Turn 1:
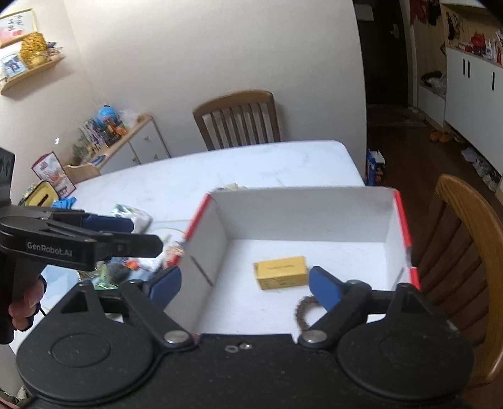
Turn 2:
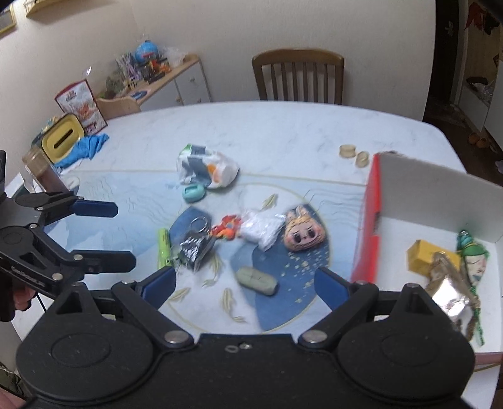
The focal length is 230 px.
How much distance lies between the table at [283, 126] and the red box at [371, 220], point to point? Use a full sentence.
Between the table at [283, 126] and the red box at [371, 220], the distance is 0.358 metres.
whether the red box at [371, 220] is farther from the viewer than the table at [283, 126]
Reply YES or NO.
NO
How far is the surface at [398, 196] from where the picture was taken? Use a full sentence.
Relative to the camera, the surface at [398, 196] sits at a depth of 0.267 metres.
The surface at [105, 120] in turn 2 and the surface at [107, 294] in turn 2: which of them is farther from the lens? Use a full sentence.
Comparing how far the surface at [105, 120] in turn 2 and the surface at [107, 294] in turn 2 are from the camera, the farther is the surface at [105, 120] in turn 2.
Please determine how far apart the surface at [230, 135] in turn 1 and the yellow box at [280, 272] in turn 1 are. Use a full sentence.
The distance of the surface at [230, 135] in turn 1 from the yellow box at [280, 272] in turn 1 is about 1.150 metres.
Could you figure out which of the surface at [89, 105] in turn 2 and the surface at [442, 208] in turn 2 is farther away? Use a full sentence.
Given the surface at [89, 105] in turn 2 and the surface at [442, 208] in turn 2, the farther one from the lens is the surface at [89, 105] in turn 2.
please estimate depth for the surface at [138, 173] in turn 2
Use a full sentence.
Measured from the camera, the surface at [138, 173] in turn 2 is 0.485 metres away.
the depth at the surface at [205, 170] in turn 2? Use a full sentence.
From the look of it, the surface at [205, 170] in turn 2 is 0.384 metres from the camera.
